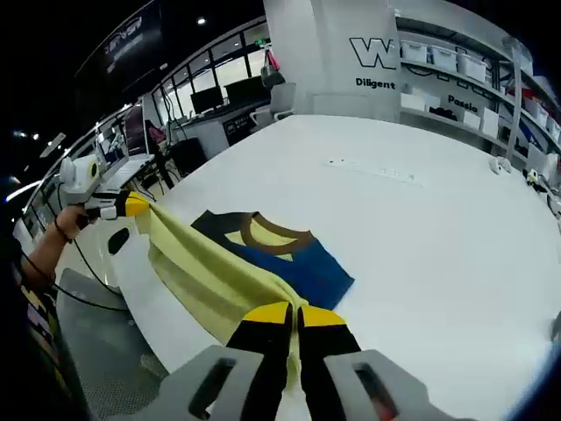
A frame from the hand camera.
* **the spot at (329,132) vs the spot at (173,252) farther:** the spot at (329,132)
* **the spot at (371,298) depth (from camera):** 21 centimeters
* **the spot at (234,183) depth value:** 49 centimeters
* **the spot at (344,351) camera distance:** 6 centimeters
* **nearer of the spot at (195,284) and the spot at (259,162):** the spot at (195,284)
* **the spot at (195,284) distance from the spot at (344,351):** 24 centimeters
